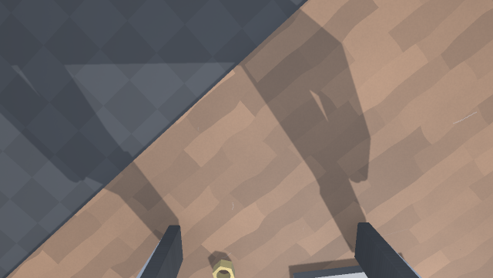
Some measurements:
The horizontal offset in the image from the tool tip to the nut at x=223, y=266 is 0.02 meters left.
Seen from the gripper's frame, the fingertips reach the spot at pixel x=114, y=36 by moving 0.07 meters left, 0.09 meters up and 0.01 meters forward.
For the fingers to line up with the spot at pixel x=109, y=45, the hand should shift 0.07 meters left.
